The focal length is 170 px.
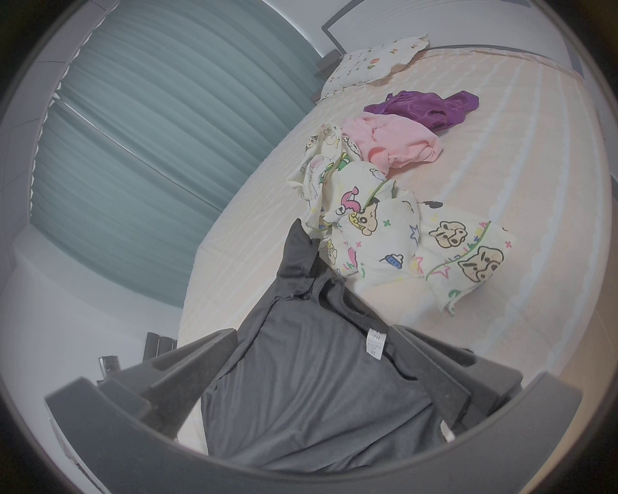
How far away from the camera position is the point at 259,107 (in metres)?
1.112

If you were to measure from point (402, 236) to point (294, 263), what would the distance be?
6.90 inches

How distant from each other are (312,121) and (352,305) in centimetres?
97.6

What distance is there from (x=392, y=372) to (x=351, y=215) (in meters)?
0.186

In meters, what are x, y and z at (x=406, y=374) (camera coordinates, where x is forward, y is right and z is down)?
(0.131, 0.102, 0.132)

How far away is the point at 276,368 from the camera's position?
0.237 m

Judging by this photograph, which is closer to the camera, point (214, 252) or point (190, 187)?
point (214, 252)

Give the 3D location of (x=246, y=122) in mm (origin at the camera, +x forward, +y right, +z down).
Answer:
(1147, -519, -1051)

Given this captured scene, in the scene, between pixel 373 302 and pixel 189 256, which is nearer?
pixel 373 302

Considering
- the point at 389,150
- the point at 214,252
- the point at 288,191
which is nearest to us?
the point at 389,150

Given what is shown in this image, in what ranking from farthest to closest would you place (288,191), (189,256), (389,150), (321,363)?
(189,256) → (288,191) → (389,150) → (321,363)

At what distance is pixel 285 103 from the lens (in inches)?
45.75

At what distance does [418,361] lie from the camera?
5.8 centimetres

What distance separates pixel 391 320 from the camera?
17.5 cm

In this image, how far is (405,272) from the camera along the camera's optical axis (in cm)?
16.7

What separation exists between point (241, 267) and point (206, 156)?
4.174ft

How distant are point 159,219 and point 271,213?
1.559 metres

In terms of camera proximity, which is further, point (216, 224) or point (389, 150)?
point (216, 224)

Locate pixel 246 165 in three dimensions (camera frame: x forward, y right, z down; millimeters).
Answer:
(1362, -559, -742)

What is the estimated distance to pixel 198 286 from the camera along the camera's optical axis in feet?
2.567

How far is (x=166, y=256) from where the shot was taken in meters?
1.527

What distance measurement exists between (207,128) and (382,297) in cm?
163.1

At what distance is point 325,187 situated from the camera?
0.238m
